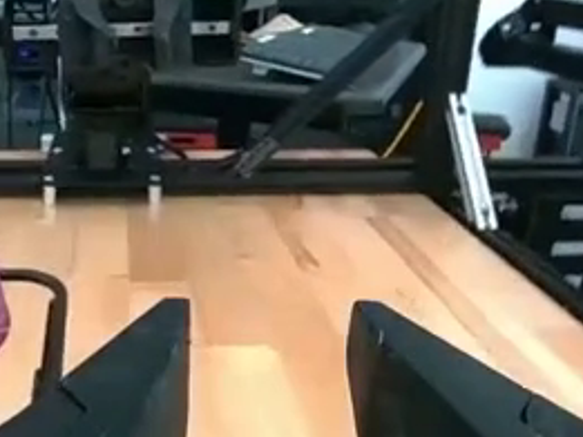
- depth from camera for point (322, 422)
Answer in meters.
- approximately 0.414 m
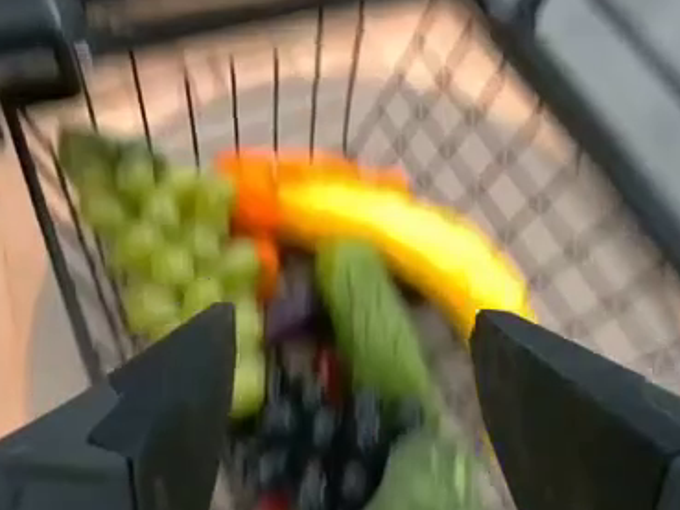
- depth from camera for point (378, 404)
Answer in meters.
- approximately 0.254 m
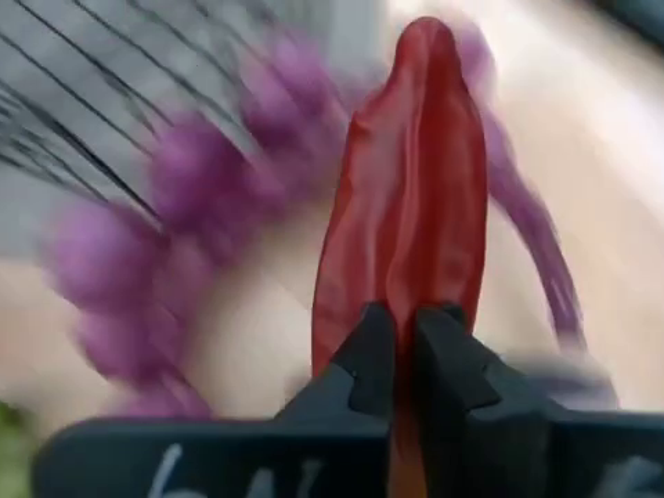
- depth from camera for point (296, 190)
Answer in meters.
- approximately 0.221 m
